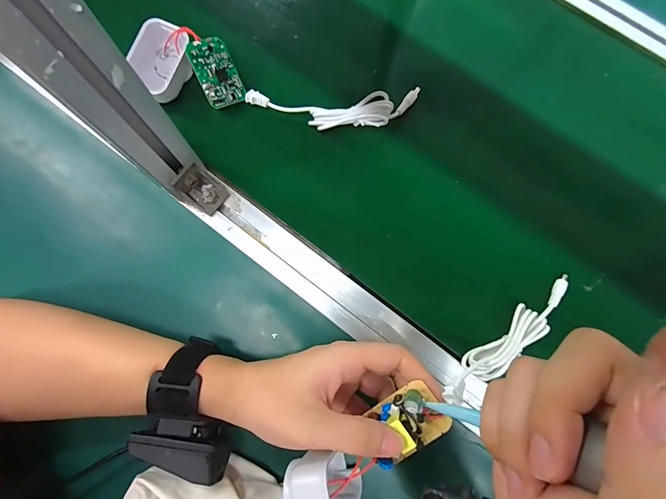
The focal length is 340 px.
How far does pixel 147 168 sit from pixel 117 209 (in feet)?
0.28

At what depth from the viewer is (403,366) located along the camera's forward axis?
235mm

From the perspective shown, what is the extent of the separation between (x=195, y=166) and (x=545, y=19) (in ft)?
1.50

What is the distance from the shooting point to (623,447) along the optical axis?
8.7cm

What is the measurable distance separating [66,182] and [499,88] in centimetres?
54.9

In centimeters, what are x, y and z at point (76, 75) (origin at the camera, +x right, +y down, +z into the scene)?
(-13.2, -8.9, 17.4)

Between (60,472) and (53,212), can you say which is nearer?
(60,472)

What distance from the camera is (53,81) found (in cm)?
16.7

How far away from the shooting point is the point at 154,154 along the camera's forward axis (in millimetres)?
257

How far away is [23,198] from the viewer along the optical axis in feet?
1.07

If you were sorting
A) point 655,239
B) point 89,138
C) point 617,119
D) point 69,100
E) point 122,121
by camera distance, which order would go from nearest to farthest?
1. point 69,100
2. point 122,121
3. point 89,138
4. point 655,239
5. point 617,119

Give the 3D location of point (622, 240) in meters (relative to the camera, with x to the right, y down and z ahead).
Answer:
(0.335, -0.011, 0.394)

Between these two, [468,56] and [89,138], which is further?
[468,56]

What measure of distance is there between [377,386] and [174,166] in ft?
0.79

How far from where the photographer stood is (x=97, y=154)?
322mm

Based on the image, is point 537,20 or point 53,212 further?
point 537,20

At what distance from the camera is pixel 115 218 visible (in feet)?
1.05

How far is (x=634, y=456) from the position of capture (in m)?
0.09

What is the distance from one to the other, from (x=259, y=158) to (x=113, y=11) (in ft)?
1.10

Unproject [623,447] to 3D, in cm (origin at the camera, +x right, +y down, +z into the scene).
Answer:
(7.5, 5.1, 8.7)

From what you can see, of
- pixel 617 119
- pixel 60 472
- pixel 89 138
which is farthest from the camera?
pixel 617 119

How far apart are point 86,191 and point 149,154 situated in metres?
0.12

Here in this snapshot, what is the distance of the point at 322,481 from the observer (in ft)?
0.69
